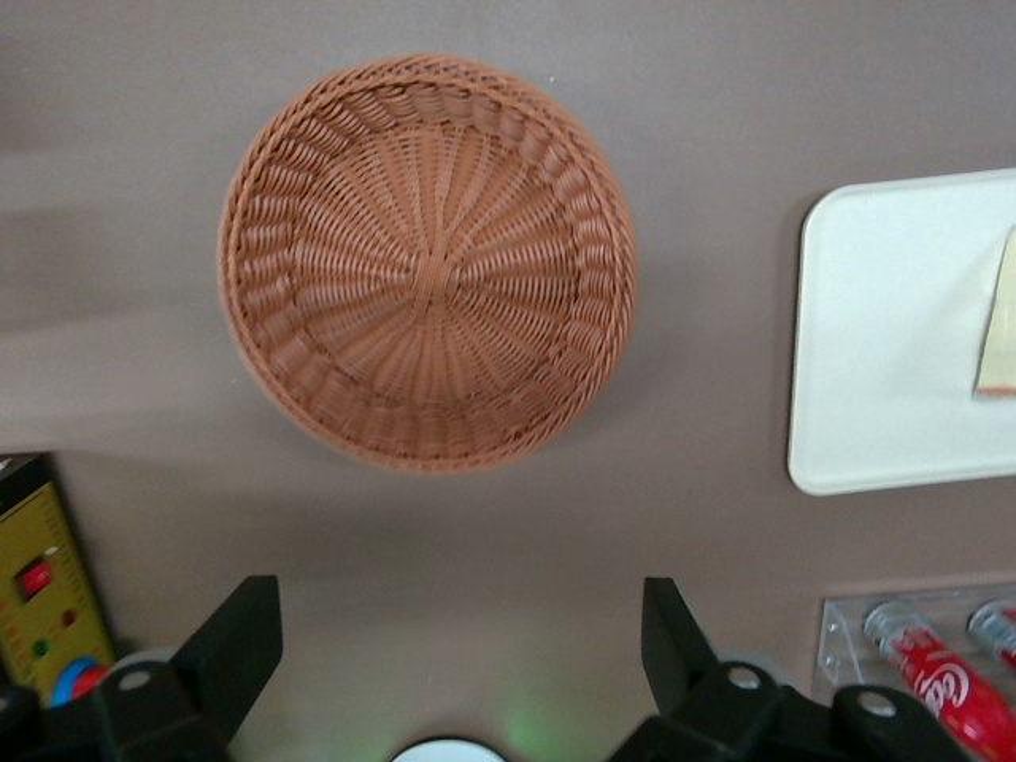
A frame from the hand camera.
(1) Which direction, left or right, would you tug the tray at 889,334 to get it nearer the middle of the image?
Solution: Left.
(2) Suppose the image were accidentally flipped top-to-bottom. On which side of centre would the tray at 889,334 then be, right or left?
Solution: Right.
